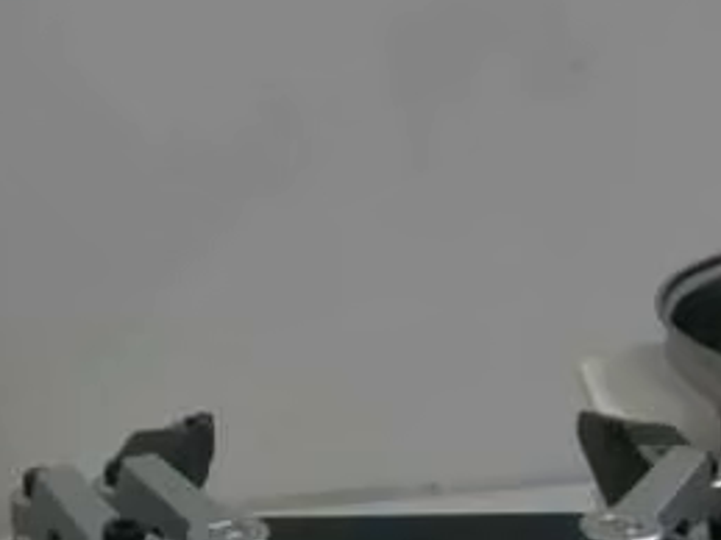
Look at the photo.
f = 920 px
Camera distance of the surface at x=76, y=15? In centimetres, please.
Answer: 64.7 cm
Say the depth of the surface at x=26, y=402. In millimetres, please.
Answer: 726 mm
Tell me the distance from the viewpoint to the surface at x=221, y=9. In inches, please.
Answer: 25.4 in
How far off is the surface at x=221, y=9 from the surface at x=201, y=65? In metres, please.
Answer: 0.042 m
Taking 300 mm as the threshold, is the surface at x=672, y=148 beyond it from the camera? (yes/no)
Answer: yes
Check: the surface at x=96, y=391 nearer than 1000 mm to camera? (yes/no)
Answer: yes
